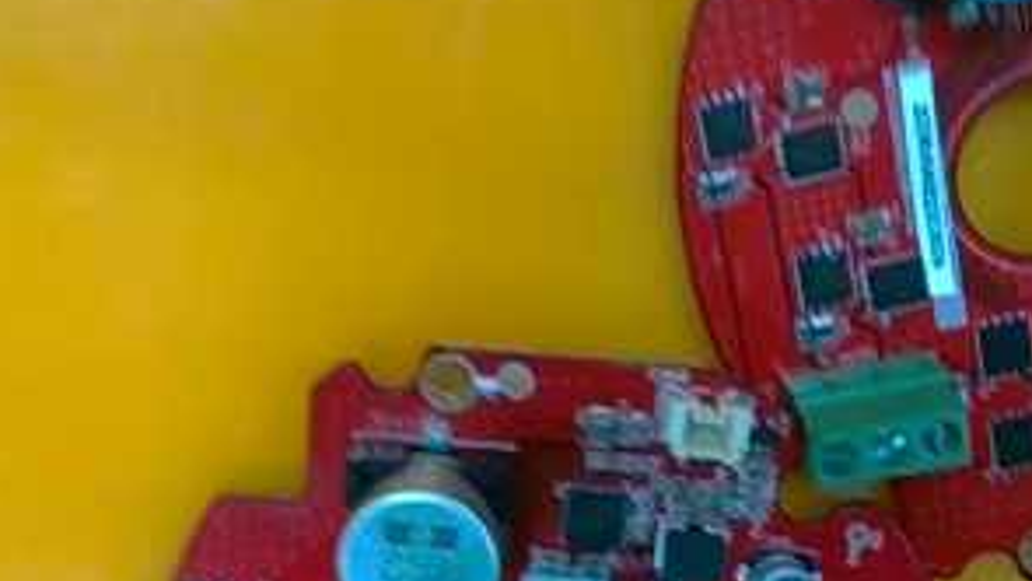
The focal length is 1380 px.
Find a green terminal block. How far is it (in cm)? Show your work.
Pixel: (914, 411)
Endpoints: (804, 433), (963, 406)
Apparent span = sqrt((963 - 804)**2 + (433 - 406)**2) = 161 px
True span ~ 1.5 cm
Depth = focal length * true span / apparent span = 1380 * 1.5 / 161 = 12.9 cm
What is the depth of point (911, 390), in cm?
14.1
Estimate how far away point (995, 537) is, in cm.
15.3
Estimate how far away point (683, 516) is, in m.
0.147
